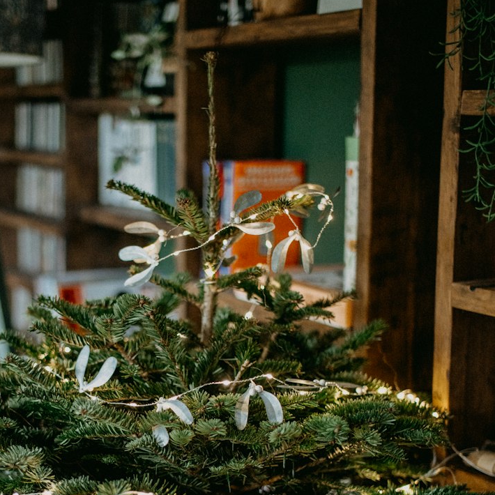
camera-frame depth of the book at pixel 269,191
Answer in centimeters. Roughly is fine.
285 centimeters
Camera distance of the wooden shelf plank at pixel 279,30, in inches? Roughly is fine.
97 inches
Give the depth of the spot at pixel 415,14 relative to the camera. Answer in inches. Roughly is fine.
88 inches
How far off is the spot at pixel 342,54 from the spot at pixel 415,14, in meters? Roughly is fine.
0.56 meters
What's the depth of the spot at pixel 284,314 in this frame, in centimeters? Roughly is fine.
217 centimeters
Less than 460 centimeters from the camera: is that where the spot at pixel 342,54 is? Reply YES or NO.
YES
